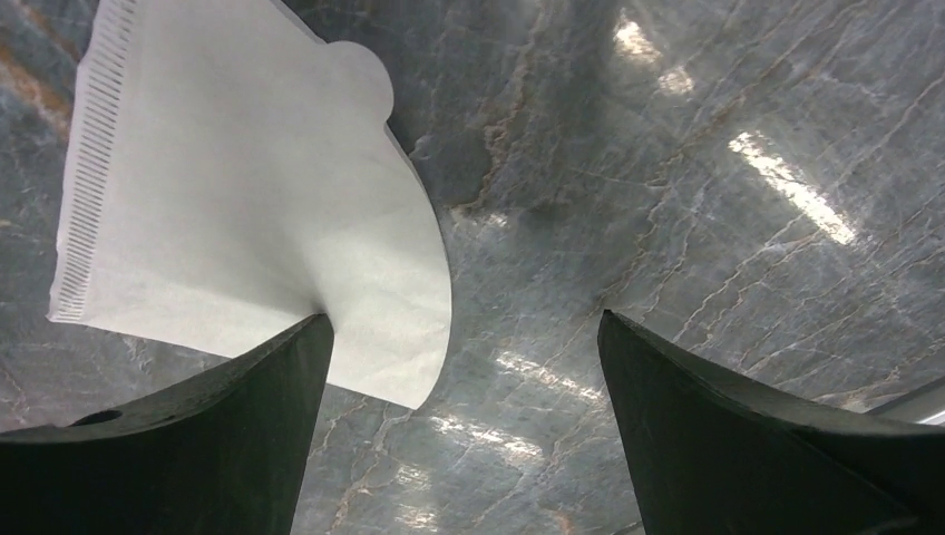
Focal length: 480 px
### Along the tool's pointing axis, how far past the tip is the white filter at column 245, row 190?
0.6 centimeters

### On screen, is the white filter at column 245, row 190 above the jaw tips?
Yes

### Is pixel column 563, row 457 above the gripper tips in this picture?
No

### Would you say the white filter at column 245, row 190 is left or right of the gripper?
Left

